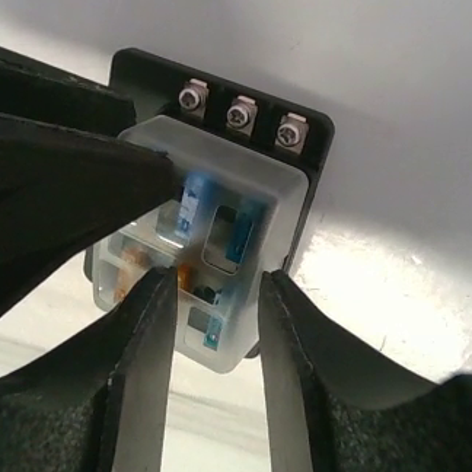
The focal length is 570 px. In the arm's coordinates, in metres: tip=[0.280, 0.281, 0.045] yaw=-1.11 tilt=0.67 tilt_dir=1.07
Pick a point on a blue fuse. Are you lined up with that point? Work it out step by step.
Blue fuse: pixel (251, 210)
Where the gripper would land if lowered vertically: (215, 272)
Offset right in the picture ≈ 0.010 m
Offset up in the picture ≈ 0.018 m
Picture right, in the arm's axes = (cos(yaw), sin(yaw)) = (cos(-1.11), sin(-1.11)) = (0.445, -0.896)
Picture up, in the arm's axes = (-sin(yaw), cos(yaw)) = (0.896, 0.445)
Move = offset right × picture right + offset up × picture up = 0.010 × (0.445, -0.896) + 0.018 × (0.896, 0.445) = (0.021, -0.001) m
New position = tip + move = (0.280, 0.281) + (0.021, -0.001) = (0.301, 0.280) m
Length of the move = √(0.021² + (-0.001)²) = 0.021 m
Lined up (within 0.02 m)? 0.021 ≥ 0.02, so no
